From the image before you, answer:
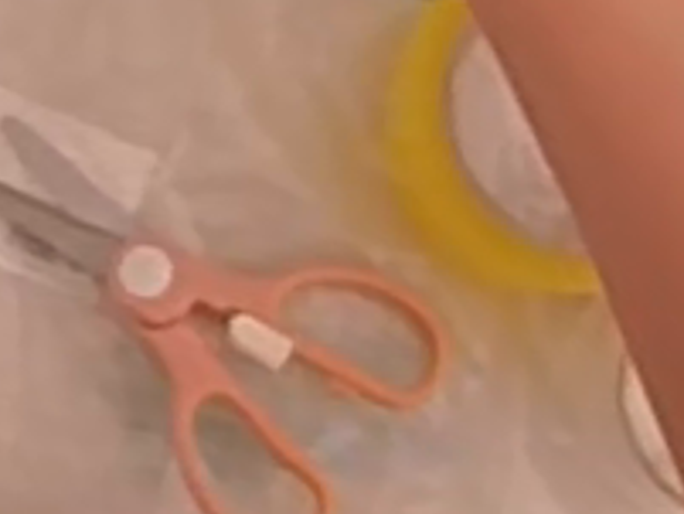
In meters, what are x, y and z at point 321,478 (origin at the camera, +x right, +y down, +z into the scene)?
(-0.006, 0.064, 0.558)

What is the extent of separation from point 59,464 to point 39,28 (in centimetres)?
12.7

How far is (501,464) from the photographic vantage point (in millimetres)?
556

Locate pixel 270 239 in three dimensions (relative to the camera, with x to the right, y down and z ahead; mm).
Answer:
(-21, -5, 566)

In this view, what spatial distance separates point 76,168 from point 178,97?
36mm

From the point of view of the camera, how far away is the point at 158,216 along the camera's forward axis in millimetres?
563

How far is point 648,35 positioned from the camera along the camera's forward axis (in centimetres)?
29.5

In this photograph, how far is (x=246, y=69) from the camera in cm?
56.2

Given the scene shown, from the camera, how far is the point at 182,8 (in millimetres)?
559

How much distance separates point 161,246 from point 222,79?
5.1 centimetres

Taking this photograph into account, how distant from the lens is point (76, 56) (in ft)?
1.838

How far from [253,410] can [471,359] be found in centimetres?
6.5

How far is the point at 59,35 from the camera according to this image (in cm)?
56.0

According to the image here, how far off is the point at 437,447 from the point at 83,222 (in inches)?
4.76

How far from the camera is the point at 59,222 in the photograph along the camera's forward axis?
0.560 meters

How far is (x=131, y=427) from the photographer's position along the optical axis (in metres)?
0.558

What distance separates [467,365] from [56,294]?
122 millimetres

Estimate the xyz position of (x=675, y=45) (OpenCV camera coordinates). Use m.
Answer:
(0.049, -0.031, 0.295)
